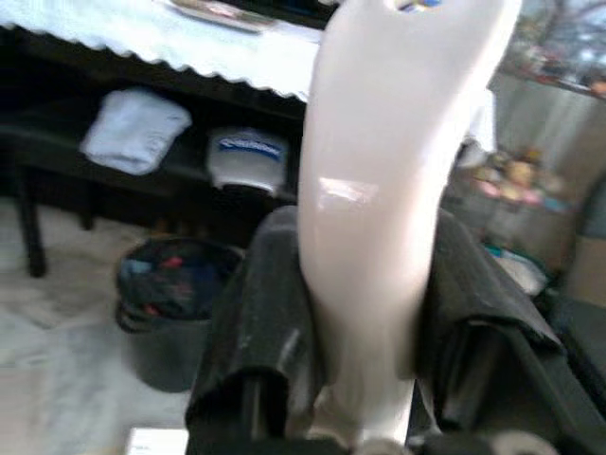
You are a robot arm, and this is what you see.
- which farther the surface at (306,270) or the surface at (103,120): the surface at (103,120)
- depth excess of the surface at (26,329) over the surface at (272,69): 6 in
- the surface at (569,309) camera range: 33 in
